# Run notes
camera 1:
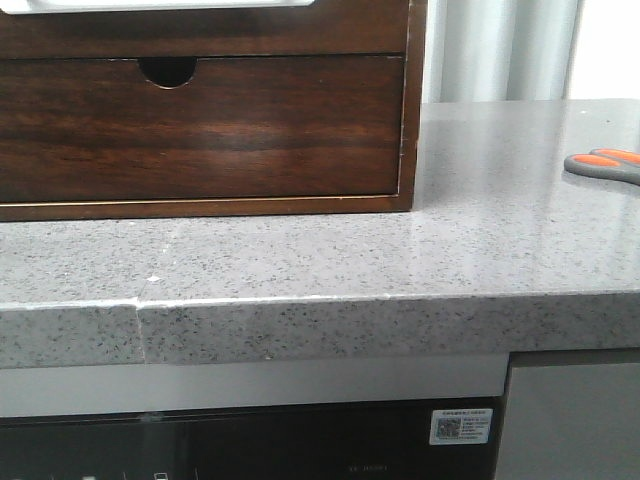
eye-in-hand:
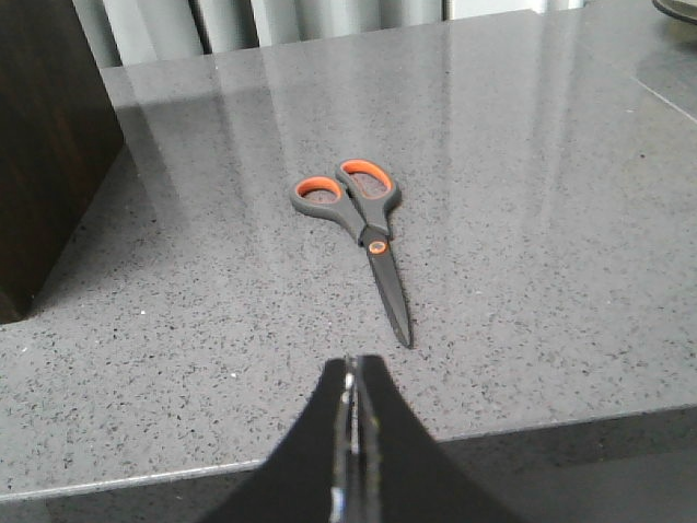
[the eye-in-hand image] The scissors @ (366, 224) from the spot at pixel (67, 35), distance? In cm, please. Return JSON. {"result_cm": 29.6}
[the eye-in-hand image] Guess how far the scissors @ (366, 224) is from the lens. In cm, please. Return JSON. {"result_cm": 36.8}
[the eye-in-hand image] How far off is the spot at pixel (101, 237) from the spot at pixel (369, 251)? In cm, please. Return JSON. {"result_cm": 20.6}
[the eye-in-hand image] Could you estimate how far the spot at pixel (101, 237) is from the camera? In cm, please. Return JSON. {"result_cm": 40.3}
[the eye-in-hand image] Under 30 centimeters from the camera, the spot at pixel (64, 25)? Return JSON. {"result": false}
